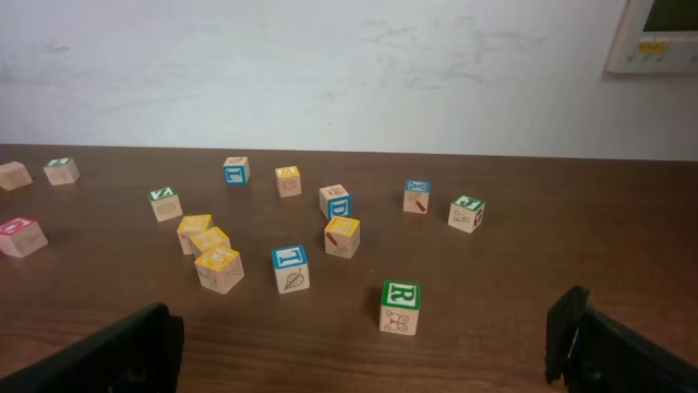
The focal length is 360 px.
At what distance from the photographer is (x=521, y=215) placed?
0.443 m

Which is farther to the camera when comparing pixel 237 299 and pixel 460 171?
pixel 460 171

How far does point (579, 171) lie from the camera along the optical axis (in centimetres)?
54.7

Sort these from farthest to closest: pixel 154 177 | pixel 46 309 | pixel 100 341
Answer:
1. pixel 154 177
2. pixel 46 309
3. pixel 100 341

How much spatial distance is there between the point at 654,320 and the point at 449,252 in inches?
7.07

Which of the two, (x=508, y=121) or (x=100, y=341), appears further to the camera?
(x=508, y=121)

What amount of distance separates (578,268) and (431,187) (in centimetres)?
20.8

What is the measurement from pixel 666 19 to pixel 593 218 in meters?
0.297

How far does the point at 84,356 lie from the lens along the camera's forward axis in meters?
0.063

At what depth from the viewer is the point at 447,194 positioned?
0.491 metres

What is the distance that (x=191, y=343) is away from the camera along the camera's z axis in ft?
0.944

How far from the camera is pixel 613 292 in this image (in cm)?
33.0

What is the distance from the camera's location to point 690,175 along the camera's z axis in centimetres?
53.6

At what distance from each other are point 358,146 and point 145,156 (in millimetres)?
374

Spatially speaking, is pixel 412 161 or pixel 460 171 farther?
pixel 412 161

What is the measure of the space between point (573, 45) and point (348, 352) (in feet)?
1.734

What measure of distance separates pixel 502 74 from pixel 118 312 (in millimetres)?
577

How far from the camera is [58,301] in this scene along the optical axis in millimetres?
329

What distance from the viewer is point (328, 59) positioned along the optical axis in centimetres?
55.4

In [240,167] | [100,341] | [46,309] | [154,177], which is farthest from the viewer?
[154,177]

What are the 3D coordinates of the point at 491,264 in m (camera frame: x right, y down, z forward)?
(0.151, 0.072, 0.366)

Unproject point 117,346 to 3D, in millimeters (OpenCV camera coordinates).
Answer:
(-46, 30, 70)

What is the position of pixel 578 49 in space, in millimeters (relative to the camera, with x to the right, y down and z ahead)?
(340, -213, 512)
